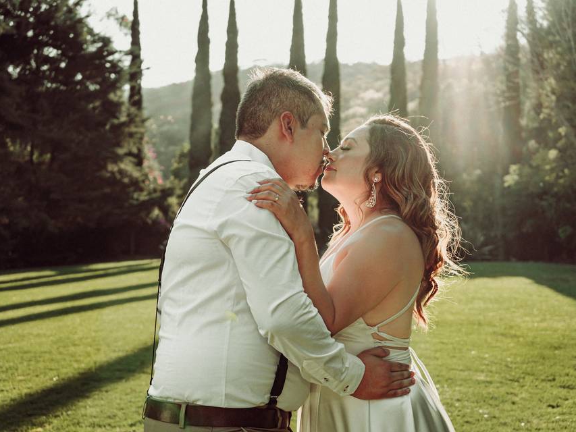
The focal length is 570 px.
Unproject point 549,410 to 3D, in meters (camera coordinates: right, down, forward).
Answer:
(2.74, 2.03, 5.99)

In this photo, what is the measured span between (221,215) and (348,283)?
776 millimetres

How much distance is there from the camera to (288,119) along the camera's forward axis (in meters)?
2.47

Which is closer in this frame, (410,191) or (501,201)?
(410,191)

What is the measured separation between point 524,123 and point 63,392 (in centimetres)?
2662

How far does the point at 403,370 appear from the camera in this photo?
278cm

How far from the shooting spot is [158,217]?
2938 cm

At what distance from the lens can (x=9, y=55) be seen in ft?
77.0

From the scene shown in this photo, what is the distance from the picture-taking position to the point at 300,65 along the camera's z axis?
29.3m

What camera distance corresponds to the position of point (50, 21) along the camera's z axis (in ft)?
80.5

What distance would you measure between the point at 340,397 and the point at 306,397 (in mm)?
371

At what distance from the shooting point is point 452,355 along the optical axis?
8290 millimetres

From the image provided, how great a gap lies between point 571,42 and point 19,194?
69.9ft

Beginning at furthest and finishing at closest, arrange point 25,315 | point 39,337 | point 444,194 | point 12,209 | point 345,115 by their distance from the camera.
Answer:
1. point 345,115
2. point 12,209
3. point 25,315
4. point 39,337
5. point 444,194

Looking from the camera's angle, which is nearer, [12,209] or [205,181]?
[205,181]

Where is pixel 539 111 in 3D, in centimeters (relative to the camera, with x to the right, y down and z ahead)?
(1136, -474, 2581)

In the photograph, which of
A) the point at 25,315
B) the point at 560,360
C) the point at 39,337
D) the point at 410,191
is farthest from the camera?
the point at 25,315

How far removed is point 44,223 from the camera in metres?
23.1

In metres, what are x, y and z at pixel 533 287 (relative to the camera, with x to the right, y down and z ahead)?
(6.16, 1.80, 14.34)

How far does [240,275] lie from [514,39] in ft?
92.3

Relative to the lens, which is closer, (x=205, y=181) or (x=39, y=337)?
(x=205, y=181)

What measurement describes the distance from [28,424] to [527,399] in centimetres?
527

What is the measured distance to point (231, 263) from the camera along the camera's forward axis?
7.02 ft
